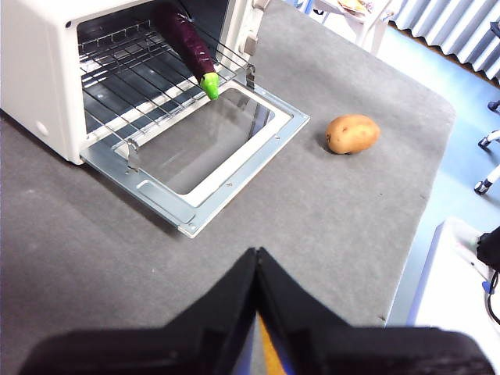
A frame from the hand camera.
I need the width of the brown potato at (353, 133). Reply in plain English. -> In reality, the brown potato at (353, 133) is 6.3 cm wide.
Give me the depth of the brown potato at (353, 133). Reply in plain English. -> In this image, the depth of the brown potato at (353, 133) is roughly 55.7 cm.
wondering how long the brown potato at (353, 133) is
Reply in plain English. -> The overall length of the brown potato at (353, 133) works out to 9.1 cm.
